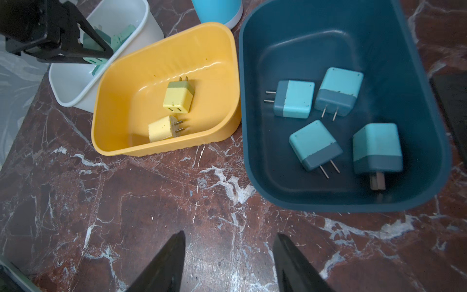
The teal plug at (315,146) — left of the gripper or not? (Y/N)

N.

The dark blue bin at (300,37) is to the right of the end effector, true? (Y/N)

Y.

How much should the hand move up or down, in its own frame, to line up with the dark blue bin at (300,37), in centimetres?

The gripper should go 11.7 cm up.

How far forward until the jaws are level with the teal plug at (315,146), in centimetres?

10.9 cm more.

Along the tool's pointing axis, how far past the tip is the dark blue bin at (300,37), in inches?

9.2 in or so.

